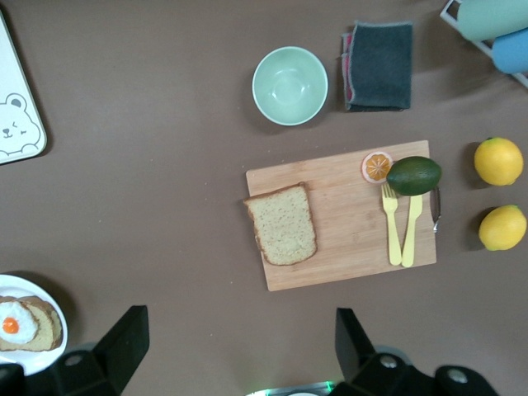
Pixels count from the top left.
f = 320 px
Q: What's smaller in real life, the avocado or the green bowl seen at (290, 80)?
a. the green bowl b. the avocado
A: b.
Q: Where the white plate seen at (13, 286) is the reference, is the cutting board seen at (345, 202) right or left of it in the photo?
a. left b. right
A: b.
Q: For the green bowl seen at (290, 80), the stationary target, which direction must the avocado be moved horizontally in the image?
a. right b. left
A: b.
Q: The cutting board seen at (345, 202) doesn't move. Which direction in the frame, up or down, does the white plate seen at (13, 286) have to travel to reach it?
a. up b. down
A: a.
Q: in the picture, is the white plate seen at (13, 286) down or up relative to the avocado?
a. up b. down
A: b.
